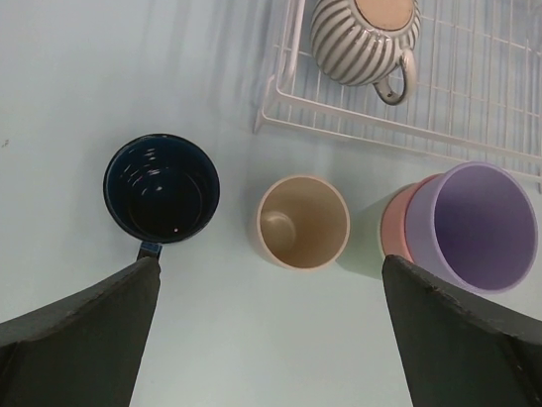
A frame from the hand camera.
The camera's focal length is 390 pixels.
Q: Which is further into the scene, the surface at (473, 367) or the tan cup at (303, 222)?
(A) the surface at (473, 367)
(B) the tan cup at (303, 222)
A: B
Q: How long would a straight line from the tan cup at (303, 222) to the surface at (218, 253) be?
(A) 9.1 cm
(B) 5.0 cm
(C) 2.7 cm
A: A
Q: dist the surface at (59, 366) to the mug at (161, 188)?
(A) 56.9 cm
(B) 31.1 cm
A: B
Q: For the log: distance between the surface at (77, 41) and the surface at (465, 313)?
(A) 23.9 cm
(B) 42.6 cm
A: B
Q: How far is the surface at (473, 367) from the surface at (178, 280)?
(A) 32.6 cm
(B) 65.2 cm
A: A
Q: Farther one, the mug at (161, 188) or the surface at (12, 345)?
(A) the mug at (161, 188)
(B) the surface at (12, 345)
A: A
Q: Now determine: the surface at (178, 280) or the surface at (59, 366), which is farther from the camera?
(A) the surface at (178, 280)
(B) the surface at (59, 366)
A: A
